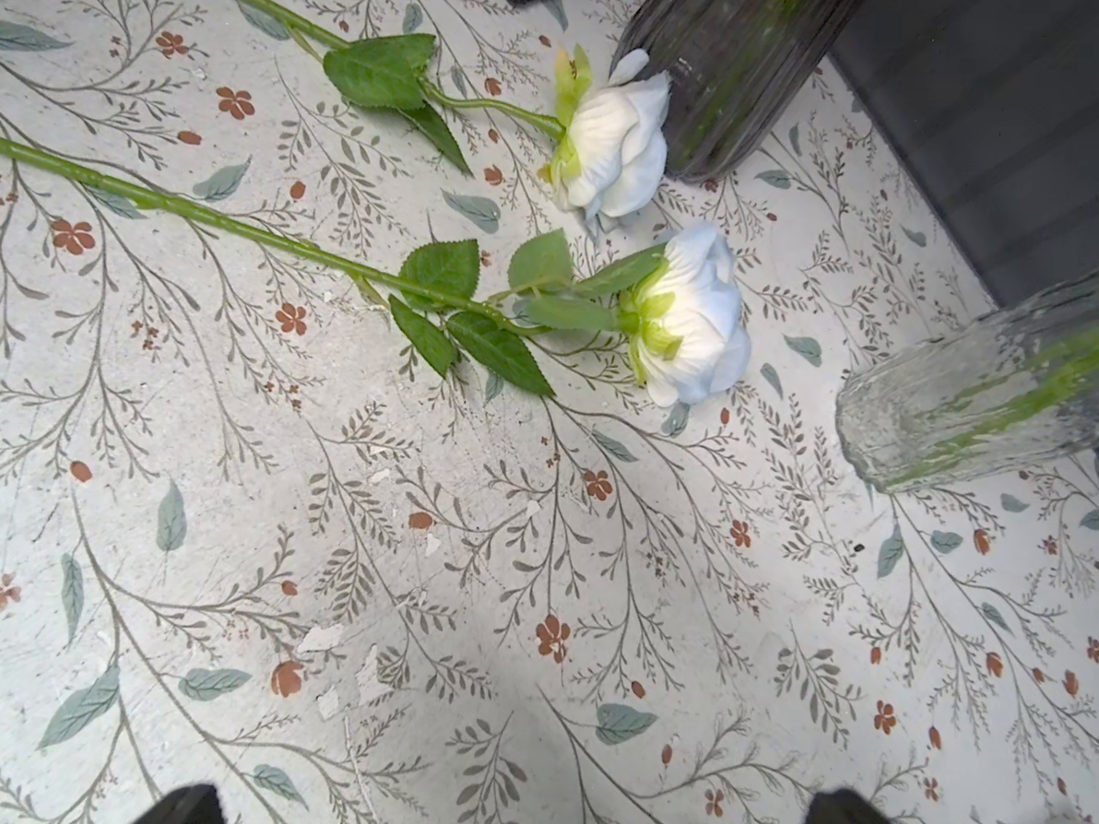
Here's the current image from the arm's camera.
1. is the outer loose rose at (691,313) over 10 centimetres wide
No.
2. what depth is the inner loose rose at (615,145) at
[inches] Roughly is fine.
12 inches.
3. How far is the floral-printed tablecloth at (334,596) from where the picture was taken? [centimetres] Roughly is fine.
26 centimetres.
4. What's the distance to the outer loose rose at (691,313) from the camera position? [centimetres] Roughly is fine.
30 centimetres.
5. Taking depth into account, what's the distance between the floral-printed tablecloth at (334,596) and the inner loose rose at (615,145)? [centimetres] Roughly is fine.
23 centimetres.
